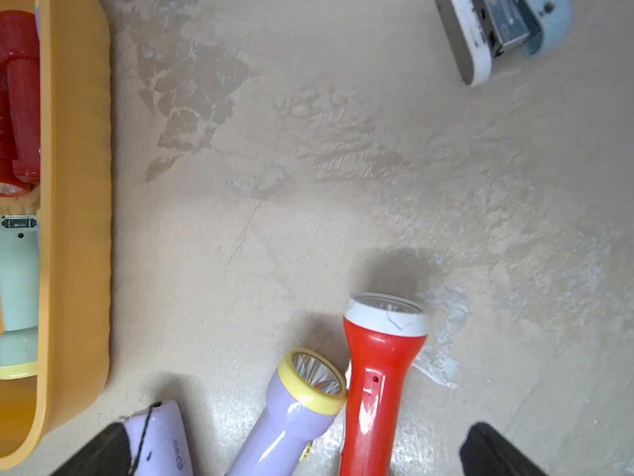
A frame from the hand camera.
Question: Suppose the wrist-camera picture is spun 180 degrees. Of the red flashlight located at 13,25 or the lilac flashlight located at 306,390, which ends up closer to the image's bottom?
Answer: the red flashlight

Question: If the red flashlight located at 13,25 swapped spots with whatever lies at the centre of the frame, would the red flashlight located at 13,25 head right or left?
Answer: right

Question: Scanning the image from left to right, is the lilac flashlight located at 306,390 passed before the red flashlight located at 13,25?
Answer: no

